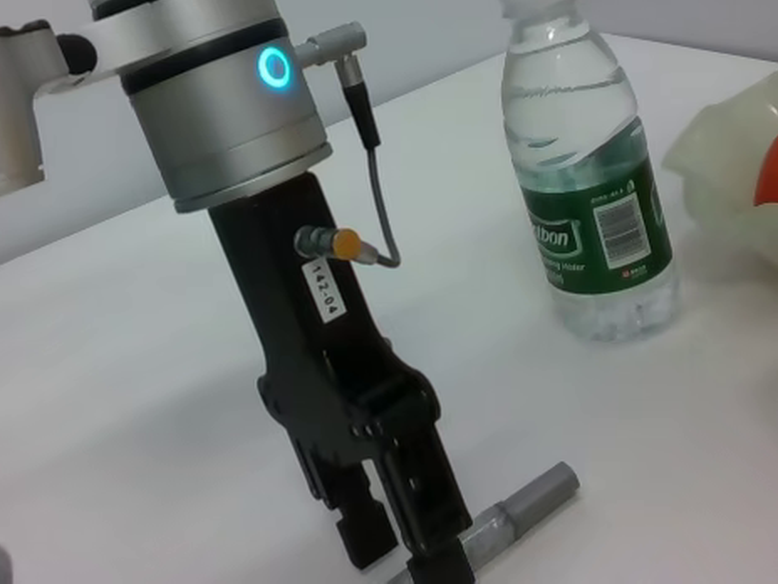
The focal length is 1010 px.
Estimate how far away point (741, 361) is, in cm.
43.7
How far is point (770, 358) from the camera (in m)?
0.433
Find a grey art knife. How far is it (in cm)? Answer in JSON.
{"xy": [535, 495], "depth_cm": 38.2}
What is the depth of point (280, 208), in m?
0.319
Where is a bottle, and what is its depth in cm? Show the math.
Location: (586, 200)
Edges: (514, 165), (643, 130)
Size in pixels = sqrt((643 - 514)**2 + (165 - 130)**2) = 134 px
Actual size ~ 5.9 cm
Distance from the camera = focal length * actual size / size in pixels = 1010 * 5.9 / 134 = 44.5 cm
